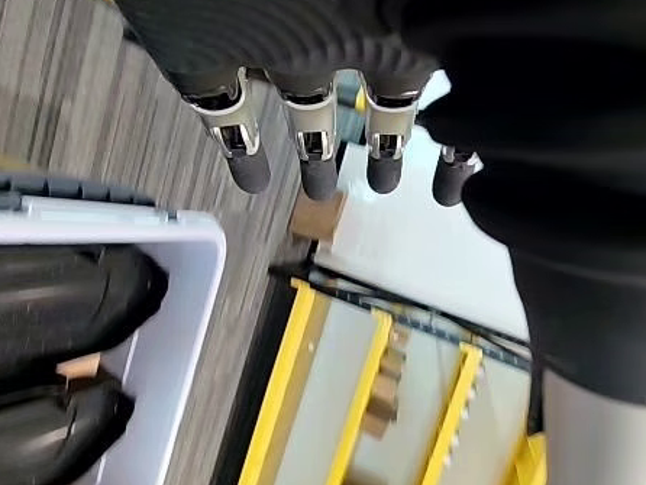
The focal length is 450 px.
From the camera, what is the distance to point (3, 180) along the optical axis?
32.0cm

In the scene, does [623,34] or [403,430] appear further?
[403,430]

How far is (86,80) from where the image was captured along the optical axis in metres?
0.67

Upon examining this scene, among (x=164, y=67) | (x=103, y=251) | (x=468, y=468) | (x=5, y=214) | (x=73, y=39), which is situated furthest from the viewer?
(x=468, y=468)

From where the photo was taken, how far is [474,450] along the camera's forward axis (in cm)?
127.8

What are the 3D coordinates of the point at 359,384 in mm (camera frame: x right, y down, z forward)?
(111, 423, 1312)

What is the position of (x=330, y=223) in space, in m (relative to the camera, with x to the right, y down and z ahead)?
(0.026, -0.056, 1.384)

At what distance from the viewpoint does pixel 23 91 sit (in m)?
0.60

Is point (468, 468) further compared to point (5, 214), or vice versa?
point (468, 468)

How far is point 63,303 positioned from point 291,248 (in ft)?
3.37

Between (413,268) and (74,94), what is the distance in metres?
0.99

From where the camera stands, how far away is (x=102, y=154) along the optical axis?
717 millimetres

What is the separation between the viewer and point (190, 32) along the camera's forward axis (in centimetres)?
9.1

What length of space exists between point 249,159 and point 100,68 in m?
0.62

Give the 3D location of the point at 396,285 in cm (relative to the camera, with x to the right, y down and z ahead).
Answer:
(22.8, 13.6, 139.1)

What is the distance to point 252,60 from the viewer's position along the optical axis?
0.10 m

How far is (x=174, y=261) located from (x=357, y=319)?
3.144ft

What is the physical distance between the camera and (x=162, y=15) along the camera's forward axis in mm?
87

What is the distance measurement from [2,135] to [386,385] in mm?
1086

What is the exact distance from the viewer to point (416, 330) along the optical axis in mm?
1308

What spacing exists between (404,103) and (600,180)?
0.317 ft

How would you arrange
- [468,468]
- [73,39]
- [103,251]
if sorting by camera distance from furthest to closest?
[468,468], [73,39], [103,251]

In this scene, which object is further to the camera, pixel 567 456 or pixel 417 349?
pixel 417 349
